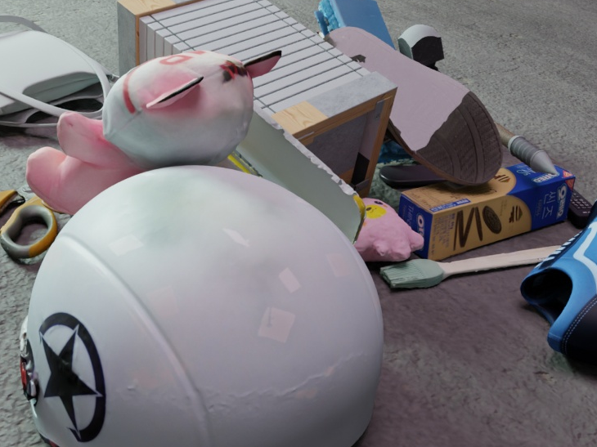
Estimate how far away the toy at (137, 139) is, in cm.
58.8
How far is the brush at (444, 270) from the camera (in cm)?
73.7
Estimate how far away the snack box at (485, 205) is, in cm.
79.5
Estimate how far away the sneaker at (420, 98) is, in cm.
81.8
